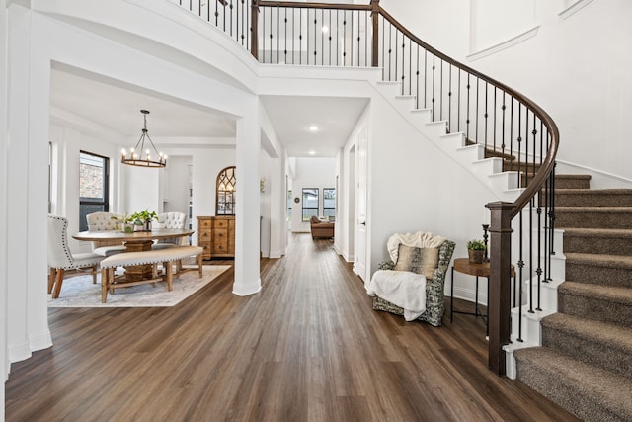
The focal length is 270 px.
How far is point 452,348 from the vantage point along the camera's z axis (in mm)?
2166

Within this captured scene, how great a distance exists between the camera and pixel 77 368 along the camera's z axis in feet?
6.22

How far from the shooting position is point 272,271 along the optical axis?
4.90m

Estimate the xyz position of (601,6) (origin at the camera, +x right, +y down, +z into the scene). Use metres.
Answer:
(3.25, -2.32, 3.12)

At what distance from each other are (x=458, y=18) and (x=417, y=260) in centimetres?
410

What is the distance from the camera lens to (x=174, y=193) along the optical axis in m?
8.85

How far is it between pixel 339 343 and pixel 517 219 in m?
2.19

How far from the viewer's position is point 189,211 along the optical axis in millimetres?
8938

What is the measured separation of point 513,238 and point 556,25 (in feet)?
9.50

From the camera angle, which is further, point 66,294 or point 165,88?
point 66,294

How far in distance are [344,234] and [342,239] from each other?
387 millimetres

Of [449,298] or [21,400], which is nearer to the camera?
[21,400]

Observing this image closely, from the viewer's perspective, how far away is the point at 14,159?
1.97 m

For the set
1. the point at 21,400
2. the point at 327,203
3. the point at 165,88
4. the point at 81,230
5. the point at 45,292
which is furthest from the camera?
the point at 327,203

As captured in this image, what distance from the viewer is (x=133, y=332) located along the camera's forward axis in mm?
2451

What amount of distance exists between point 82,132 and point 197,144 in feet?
7.01

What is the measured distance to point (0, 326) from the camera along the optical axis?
1.16m

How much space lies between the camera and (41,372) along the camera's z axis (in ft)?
6.07

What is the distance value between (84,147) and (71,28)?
431 centimetres

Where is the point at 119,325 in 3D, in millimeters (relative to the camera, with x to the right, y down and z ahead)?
(-1851, 1082, 2594)

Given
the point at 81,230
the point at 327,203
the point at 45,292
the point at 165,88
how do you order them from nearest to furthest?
1. the point at 45,292
2. the point at 165,88
3. the point at 81,230
4. the point at 327,203

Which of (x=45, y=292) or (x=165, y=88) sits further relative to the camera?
(x=165, y=88)

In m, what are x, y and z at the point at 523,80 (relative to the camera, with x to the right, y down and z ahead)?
(2.88, -1.81, 3.81)
